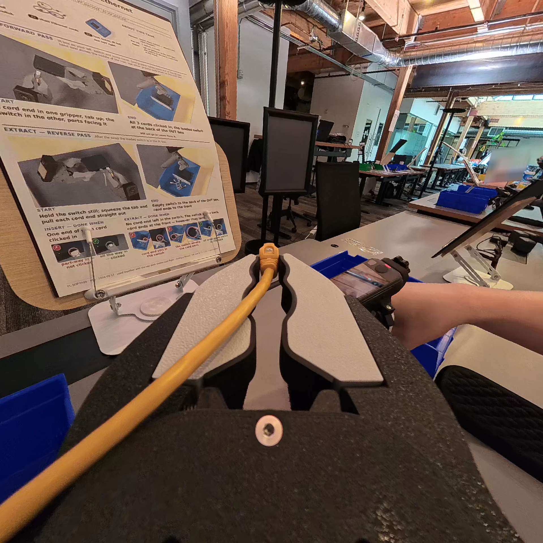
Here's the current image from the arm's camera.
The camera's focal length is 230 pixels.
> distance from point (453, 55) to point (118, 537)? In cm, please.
They're about 685.7 cm apart.
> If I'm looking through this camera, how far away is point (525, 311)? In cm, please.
Looks like 23.8 cm.
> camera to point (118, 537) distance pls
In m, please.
Estimated at 0.036 m.
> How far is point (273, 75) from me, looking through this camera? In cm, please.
About 167.9 cm.
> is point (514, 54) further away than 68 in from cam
yes
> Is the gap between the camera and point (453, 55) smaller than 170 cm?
no
